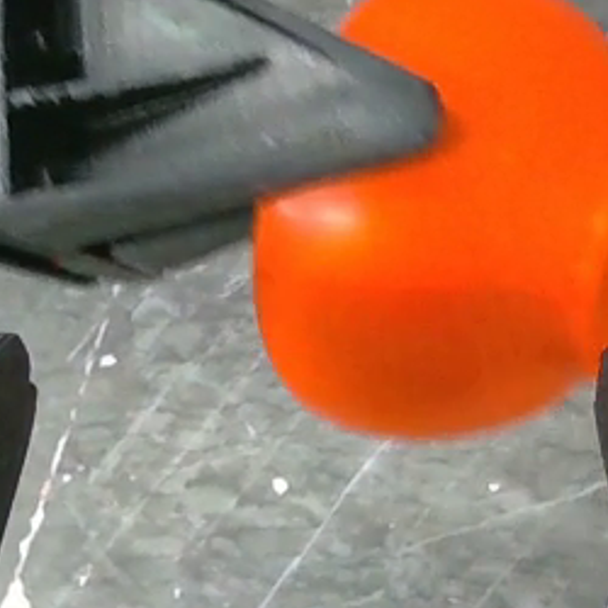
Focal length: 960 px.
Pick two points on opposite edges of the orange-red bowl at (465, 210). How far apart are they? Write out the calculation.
Real span ≈ 9.5 cm
Edges: (388, 437), (581, 14)
Span in the image = √((581 - 388)² + (437 - 14)²) = 465 px
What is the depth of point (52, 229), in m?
0.178
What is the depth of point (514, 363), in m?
0.183
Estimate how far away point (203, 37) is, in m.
0.184
